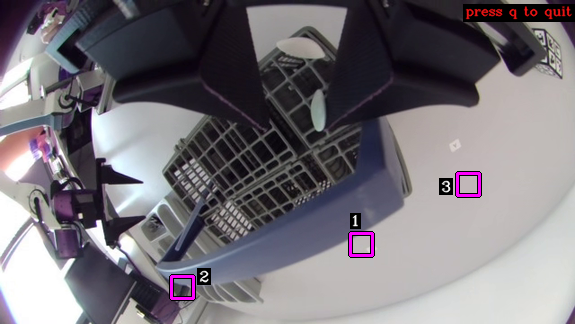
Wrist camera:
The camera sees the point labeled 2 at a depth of 1109 millimeters.
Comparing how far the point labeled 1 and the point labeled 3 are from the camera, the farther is the point labeled 1.
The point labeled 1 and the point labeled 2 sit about 1348 millimeters from each other.
